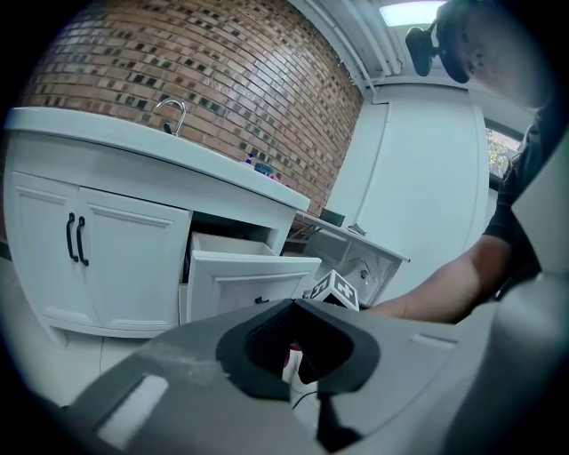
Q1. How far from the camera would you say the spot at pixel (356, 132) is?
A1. 1.233 m

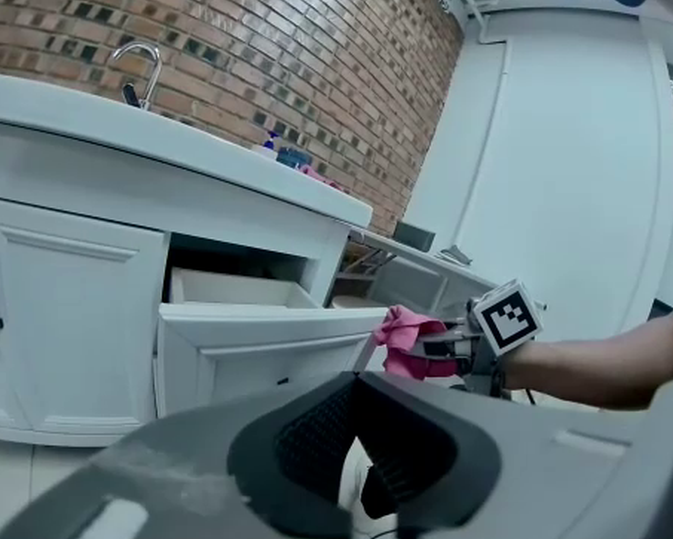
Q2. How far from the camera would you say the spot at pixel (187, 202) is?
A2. 0.286 m

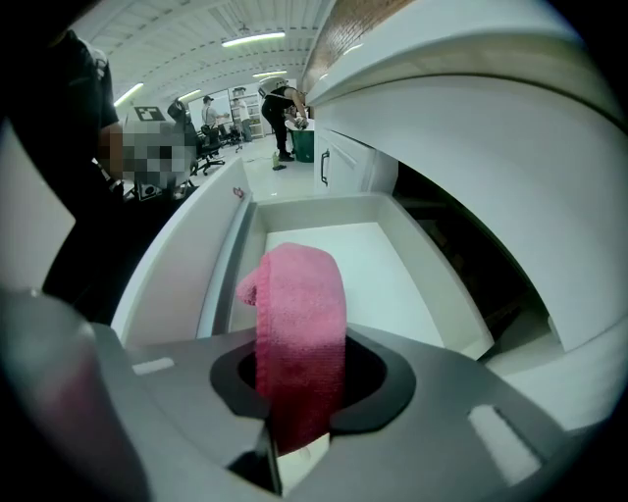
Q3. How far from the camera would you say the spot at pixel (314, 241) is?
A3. 0.240 m

